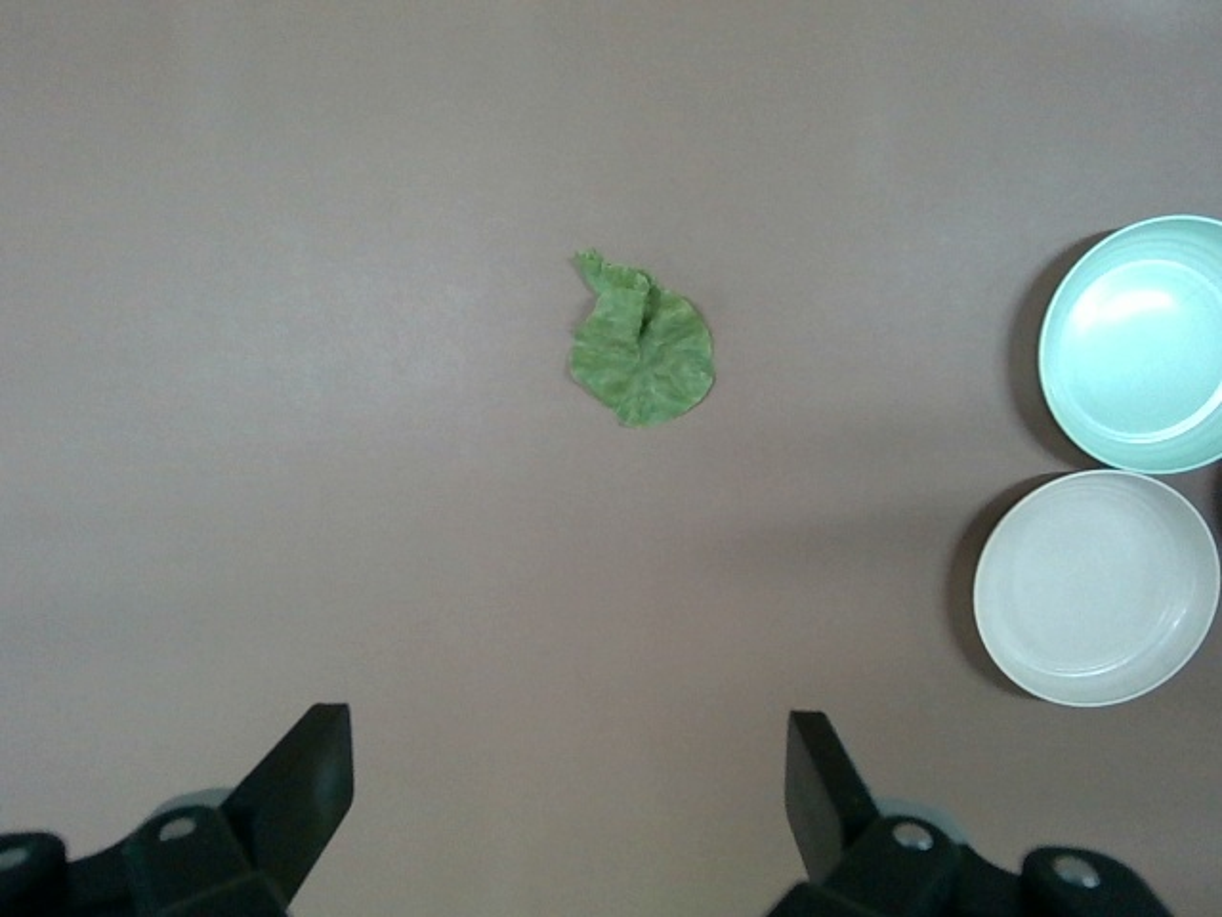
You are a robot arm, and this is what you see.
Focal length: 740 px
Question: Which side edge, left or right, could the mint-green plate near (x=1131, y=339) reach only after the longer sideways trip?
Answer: Left

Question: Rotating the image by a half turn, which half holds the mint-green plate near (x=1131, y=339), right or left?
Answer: Left

